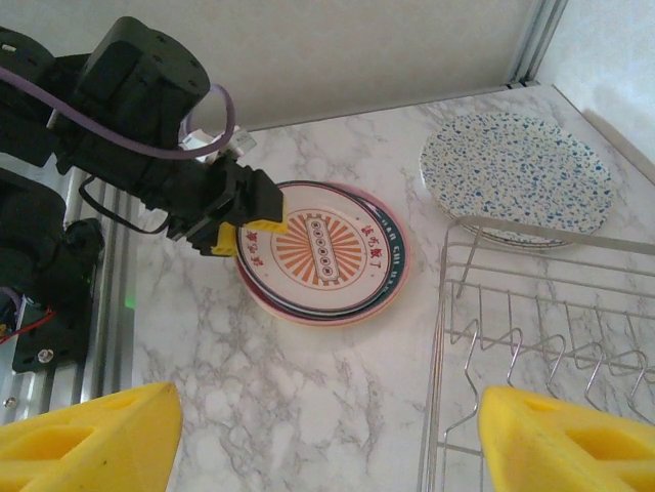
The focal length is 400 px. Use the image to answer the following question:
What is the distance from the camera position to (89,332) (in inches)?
17.12

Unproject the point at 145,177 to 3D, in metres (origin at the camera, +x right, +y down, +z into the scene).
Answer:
(-0.141, -0.056, 0.311)

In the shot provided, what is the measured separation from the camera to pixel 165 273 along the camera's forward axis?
483 millimetres

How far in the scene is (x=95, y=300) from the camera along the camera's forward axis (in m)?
0.458

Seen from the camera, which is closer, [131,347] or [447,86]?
[131,347]

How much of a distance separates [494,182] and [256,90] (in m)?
0.406

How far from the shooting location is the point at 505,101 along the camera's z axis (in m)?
0.677

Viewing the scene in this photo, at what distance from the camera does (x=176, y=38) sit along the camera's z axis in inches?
22.52

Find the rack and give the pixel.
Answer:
[437,384]

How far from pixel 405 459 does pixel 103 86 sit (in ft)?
1.243

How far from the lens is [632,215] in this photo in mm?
524

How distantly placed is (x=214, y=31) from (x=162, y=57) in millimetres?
364

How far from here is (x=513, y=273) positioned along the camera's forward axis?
1.552ft

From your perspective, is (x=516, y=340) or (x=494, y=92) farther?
(x=494, y=92)

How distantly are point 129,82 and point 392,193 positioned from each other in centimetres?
36.8

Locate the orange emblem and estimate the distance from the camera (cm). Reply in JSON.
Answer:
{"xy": [323, 246], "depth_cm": 48.0}

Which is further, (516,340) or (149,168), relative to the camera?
(516,340)

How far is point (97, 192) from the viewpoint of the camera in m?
0.565

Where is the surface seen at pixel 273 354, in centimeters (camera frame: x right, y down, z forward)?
(-5.6, 10.9, 42.1)
